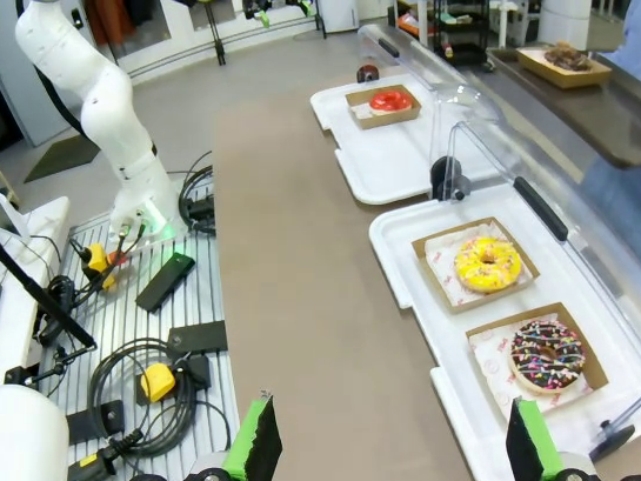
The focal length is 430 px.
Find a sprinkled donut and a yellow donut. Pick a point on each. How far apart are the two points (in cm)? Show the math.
Sprinkled donut: at (548, 359), depth ≈ 47.7 cm
Yellow donut: at (487, 264), depth ≈ 58.8 cm
Offset in the image plane ≈ 12.9 cm
Depth offset = 58.8 - 47.7 = 11.1 cm
Straight-line distance = √(offset in the image plane² + depth offset²) = √(12.9² + 11.1²) = 17.0 cm
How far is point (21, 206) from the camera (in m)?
2.483
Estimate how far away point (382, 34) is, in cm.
77.2
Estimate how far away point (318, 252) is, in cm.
65.9
